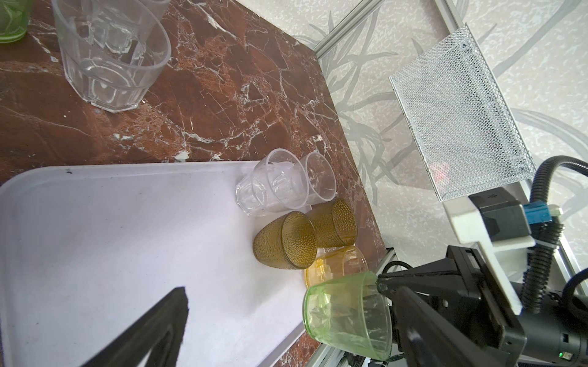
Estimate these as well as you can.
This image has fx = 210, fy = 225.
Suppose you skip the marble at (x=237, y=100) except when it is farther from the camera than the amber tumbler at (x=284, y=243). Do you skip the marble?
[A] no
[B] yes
A
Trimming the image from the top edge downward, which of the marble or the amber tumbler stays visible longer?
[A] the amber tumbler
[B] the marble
A
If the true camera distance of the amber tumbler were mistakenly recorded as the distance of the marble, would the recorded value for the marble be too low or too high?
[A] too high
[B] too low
B
